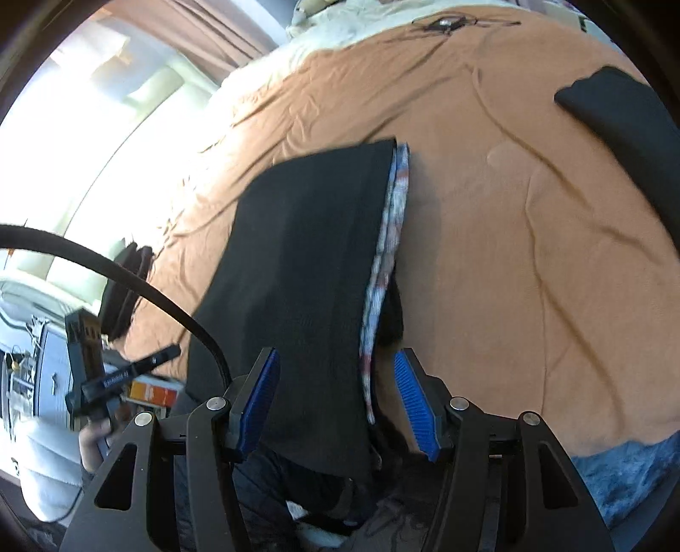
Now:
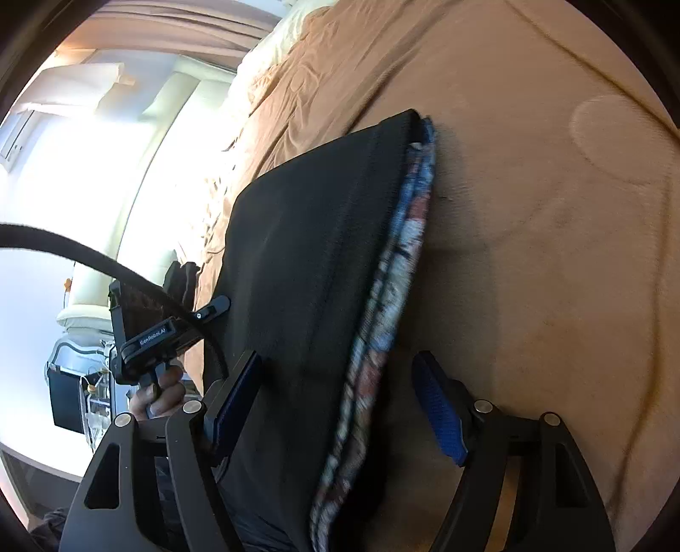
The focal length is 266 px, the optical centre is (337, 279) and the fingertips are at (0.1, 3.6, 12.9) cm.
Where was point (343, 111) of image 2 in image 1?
[350, 136]
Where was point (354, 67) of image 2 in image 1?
[359, 109]
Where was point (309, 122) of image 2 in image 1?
[311, 138]
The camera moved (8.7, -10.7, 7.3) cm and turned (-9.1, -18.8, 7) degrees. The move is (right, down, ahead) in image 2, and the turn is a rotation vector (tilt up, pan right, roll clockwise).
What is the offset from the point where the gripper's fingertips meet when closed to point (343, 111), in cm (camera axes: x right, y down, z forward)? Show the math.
Same point in image 1: (350, 136)
Lens distortion: significant, but it mostly cancels in the depth
Corrected for the turn = (350, 136) rotated by (9.1, 18.8, -7) degrees = (425, 57)
Shift in x = 425 − 343 = 82 px
Pixels from centre = 425 − 337 = 88 px
Depth = (focal length × move right − pixels from centre × move ahead) / shift = (266 × 8.7 − 88 × 7.3) / 82 = (2314.2 − 642.4) / 82 = 1671.8 / 82 = 20.4 cm
Right of the camera ≈ 0.5 cm
Down from the camera ≈ -15.0 cm
From the fingertips = (right, down, depth) − fingertips = (0.5, -15.0, 20.4) − (0.1, 3.6, 12.9) = (0.4, -18.6, 7.5) cm
Between the fingers? no
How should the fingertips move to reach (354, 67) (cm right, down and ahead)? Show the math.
Same point in image 1: (359, 109)
Lens distortion: significant, but it mostly cancels in the depth
Corrected for the turn = (359, 109) rotated by (9.1, 18.8, -7) degrees = (433, 17)
Shift in x = 433 − 354 = 79 px
Pixels from centre = 433 − 337 = 96 px
Depth = (focal length × move right − pixels from centre × move ahead) / shift = (266 × 8.7 − 96 × 7.3) / 79 = (2314.2 − 700.8) / 79 = 1613.4 / 79 = 20.4 cm
Right of the camera ≈ 1.7 cm
Down from the camera ≈ -21.3 cm
From the fingertips = (right, down, depth) − fingertips = (1.7, -21.3, 20.4) − (0.1, 3.6, 12.9) = (1.6, -24.9, 7.5) cm
Between the fingers? no
